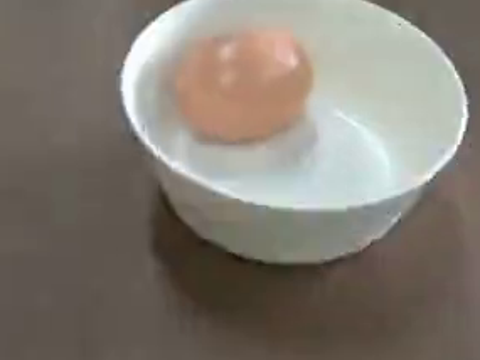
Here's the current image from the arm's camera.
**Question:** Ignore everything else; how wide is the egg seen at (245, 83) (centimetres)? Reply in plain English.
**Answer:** From the image, the width of the egg seen at (245, 83) is estimated at 5.4 centimeters.

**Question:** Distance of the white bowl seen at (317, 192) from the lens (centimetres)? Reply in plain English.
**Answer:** Seen from the camera, the white bowl seen at (317, 192) lies at a depth of 25.6 centimeters.

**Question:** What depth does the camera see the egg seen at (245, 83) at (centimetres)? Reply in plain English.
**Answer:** The range from the camera to the egg seen at (245, 83) is 24.6 centimeters.

